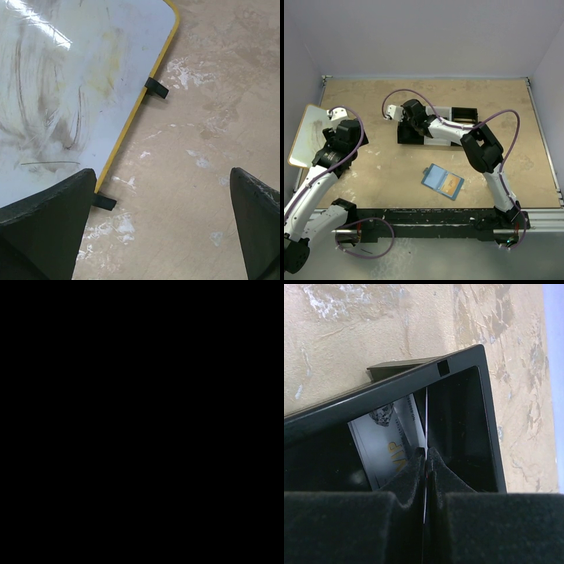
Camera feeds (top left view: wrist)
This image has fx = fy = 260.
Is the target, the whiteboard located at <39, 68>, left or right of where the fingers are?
Left

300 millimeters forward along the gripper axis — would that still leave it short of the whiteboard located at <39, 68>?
No

